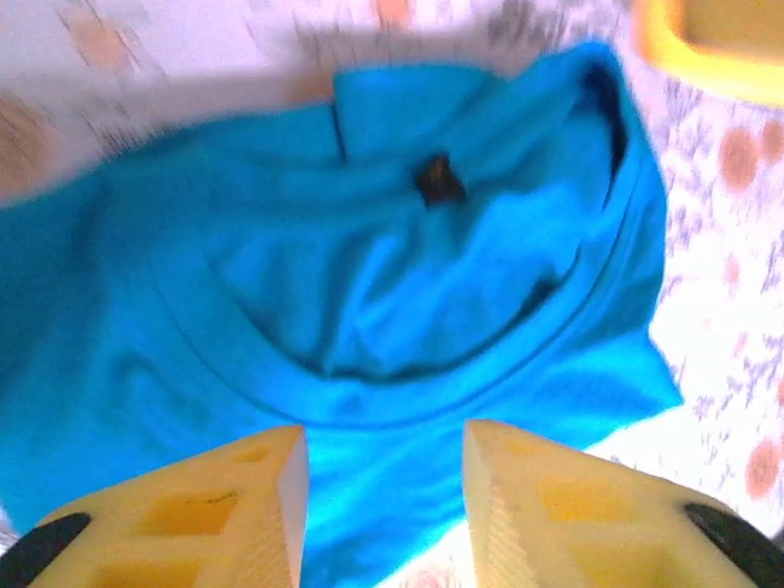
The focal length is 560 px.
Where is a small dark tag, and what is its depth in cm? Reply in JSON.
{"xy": [438, 183], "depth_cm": 17.8}
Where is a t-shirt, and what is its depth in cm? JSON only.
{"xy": [422, 253], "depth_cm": 17.1}
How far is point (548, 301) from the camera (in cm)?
19.4
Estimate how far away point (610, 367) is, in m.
0.209
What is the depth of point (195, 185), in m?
0.147
